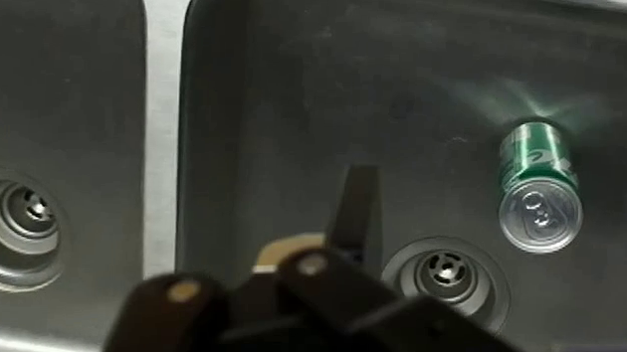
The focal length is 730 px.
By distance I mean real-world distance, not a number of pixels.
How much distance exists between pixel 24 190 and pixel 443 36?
0.391m

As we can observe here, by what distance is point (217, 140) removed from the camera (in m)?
0.521

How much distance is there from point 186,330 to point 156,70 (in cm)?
36.2

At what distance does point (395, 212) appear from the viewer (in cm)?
59.4

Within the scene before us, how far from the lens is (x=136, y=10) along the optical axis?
0.476 m

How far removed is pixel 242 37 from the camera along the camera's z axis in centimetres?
52.4

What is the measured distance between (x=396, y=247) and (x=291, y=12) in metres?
0.208

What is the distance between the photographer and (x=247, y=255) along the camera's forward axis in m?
0.634

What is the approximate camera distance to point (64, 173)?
650 millimetres

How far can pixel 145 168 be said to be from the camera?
472mm

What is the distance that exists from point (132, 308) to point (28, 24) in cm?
54.0

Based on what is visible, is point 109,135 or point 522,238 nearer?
point 522,238

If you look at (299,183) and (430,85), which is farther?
(299,183)

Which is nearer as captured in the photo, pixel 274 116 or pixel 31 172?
pixel 274 116

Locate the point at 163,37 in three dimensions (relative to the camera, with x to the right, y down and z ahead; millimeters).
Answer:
(-86, -82, 443)

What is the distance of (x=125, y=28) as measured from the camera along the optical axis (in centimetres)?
57.7

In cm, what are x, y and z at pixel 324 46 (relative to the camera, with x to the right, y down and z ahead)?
(0.9, -9.8, 55.1)

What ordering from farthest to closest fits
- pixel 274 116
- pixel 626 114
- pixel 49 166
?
1. pixel 49 166
2. pixel 274 116
3. pixel 626 114

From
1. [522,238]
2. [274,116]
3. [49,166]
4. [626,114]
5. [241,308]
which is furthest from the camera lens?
[49,166]

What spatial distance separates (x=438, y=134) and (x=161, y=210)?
0.693 ft

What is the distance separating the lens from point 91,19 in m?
0.585

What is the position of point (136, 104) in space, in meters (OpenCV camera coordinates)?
(-0.136, -0.057, 0.601)

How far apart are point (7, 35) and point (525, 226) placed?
42.3cm
